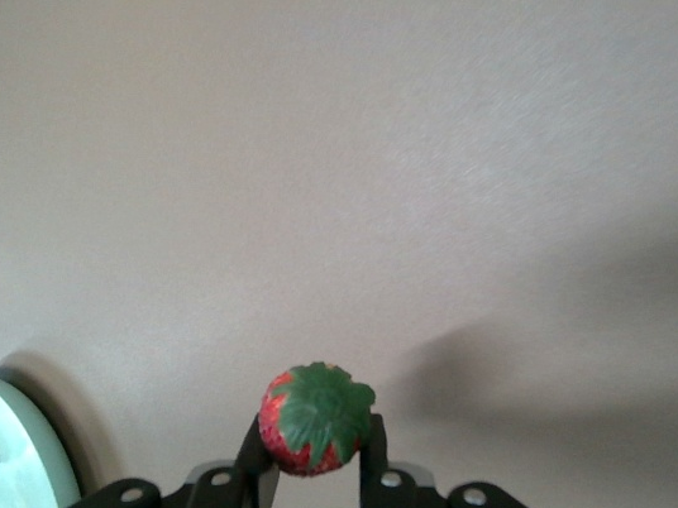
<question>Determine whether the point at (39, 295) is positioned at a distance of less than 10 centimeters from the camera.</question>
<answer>No</answer>
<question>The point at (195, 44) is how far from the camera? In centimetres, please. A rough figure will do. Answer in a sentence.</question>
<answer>I'd estimate 24 centimeters.</answer>
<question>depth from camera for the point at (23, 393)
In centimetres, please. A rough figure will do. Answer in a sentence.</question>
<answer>The depth is 38 centimeters.</answer>
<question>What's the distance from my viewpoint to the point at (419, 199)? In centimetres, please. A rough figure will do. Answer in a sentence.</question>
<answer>That's 19 centimeters.</answer>
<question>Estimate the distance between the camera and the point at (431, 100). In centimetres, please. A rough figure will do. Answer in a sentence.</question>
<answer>The point at (431, 100) sits about 18 centimeters away.</answer>
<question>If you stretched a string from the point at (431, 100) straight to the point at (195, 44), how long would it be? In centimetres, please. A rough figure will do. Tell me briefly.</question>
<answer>roughly 13 centimeters</answer>
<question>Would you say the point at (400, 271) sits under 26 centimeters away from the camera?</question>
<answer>Yes</answer>
